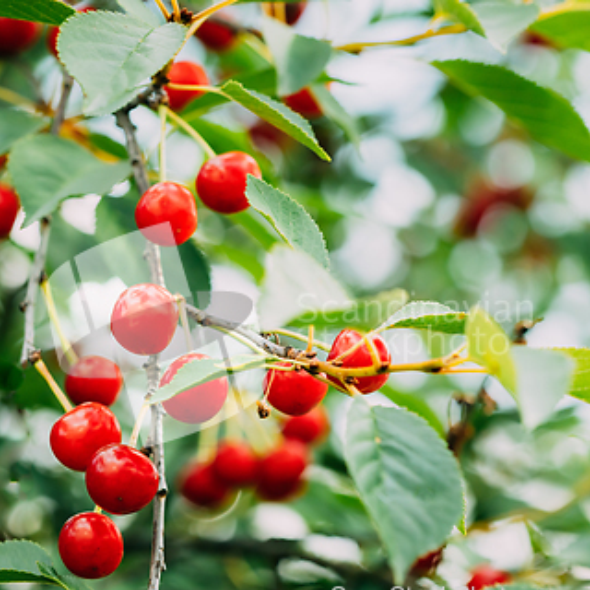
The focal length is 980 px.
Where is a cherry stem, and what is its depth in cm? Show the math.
Pixel: (56, 321)
Endpoints: (43, 281), (72, 364)
Size in the image = sqrt((72 - 43)**2 + (364 - 281)**2) = 88 px
Physical size ~ 2.6 cm
Depth = focal length * physical size / size in the image = 980 * 2.6 / 88 = 29.0 cm
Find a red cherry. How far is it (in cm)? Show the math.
Pixel: (83, 434)
Endpoints: (56, 456), (111, 412)
Size in the image = sqrt((111 - 56)**2 + (456 - 412)**2) = 70 px
Physical size ~ 1.9 cm
Depth = focal length * physical size / size in the image = 980 * 1.9 / 70 = 26.6 cm
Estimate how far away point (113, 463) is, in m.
0.248
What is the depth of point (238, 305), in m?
0.307
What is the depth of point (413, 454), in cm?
22.5
